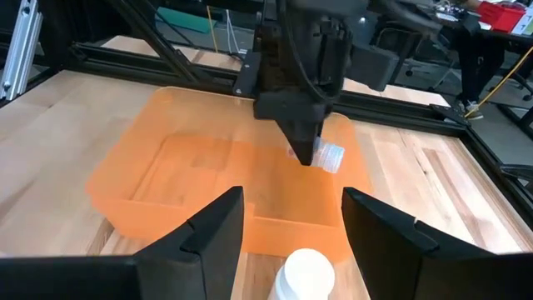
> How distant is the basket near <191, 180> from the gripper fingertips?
roughly 238 mm
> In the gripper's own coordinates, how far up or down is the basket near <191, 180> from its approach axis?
91 mm down
